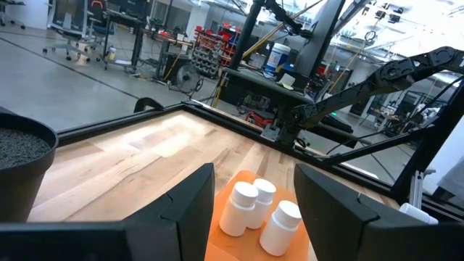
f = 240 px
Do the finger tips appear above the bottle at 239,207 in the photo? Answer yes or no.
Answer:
yes
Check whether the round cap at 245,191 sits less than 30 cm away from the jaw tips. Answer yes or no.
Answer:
yes
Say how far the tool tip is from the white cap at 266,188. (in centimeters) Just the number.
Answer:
25.3
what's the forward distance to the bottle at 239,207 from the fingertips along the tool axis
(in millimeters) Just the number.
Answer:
171
